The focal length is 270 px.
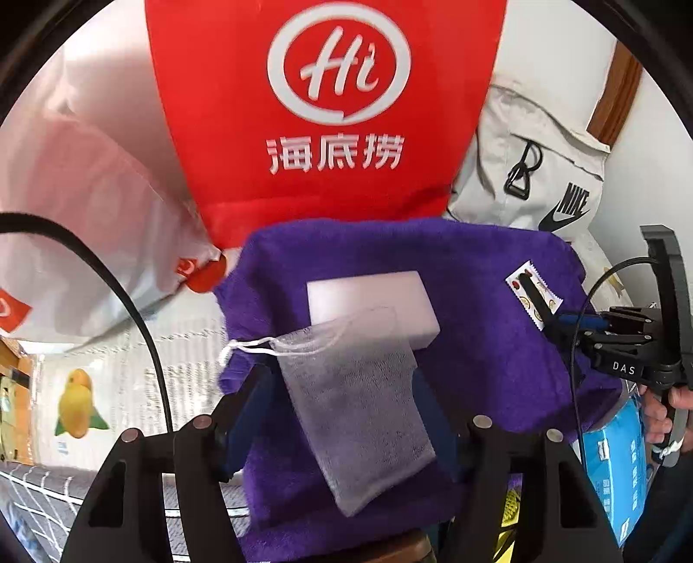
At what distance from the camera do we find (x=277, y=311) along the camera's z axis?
0.182 meters

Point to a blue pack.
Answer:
(620, 460)

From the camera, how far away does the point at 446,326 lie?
0.201 metres

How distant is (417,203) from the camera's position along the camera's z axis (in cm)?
21.8

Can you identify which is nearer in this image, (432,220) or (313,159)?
(313,159)

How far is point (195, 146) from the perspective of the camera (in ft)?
0.448

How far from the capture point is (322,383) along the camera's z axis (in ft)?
0.440

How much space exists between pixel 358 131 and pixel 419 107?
0.047 m

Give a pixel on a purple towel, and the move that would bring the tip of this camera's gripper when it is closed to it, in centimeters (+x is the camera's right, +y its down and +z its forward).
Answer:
[476, 280], offset (12.7, -5.4, 9.7)

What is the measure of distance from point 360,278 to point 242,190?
11.1 cm

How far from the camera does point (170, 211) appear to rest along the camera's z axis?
0.178m

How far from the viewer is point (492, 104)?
17.0 cm

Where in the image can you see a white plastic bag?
(85,194)

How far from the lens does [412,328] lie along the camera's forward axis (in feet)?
0.534

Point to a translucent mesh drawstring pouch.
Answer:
(355, 403)

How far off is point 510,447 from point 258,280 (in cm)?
16.9

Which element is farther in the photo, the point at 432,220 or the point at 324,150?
the point at 432,220

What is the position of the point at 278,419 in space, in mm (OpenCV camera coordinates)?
(-33, 62, 128)

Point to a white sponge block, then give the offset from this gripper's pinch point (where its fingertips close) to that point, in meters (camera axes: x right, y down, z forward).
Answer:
(369, 299), offset (0.018, -0.036, 0.039)

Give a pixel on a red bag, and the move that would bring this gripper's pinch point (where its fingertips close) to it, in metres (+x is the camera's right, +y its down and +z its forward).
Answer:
(329,109), offset (-0.007, -0.155, 0.004)

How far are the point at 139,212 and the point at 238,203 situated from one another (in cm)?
7.9

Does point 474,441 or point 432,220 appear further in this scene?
point 432,220

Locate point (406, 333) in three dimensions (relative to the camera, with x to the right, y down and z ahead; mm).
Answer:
(40, 20, 161)
